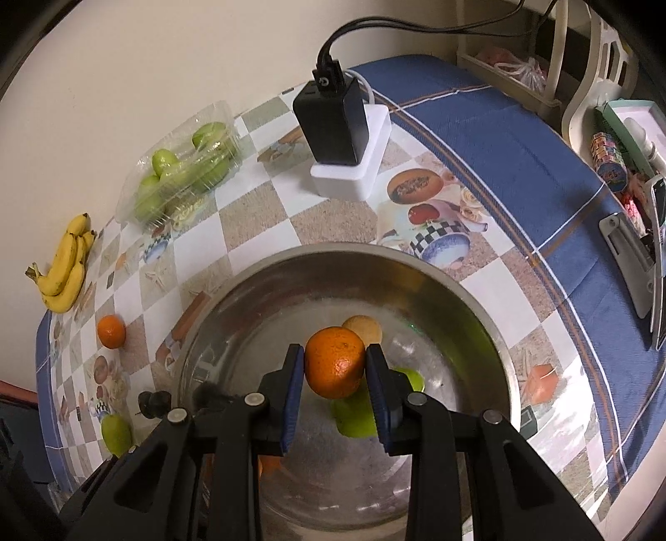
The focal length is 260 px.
### How far from the camera would you say the spot at (x=182, y=265) is? Answer in millimetres. Roughly is fine. Spell it out.
two hundred thirty-nine millimetres

### Which is the more faraway one, the spot at (x=442, y=256) or the spot at (x=201, y=184)?
the spot at (x=201, y=184)

### How far into the scene is the spot at (x=534, y=272), counting from the camera? Answer in millimetres. Roughly is fine. Spell it out.
one hundred fifty-six millimetres

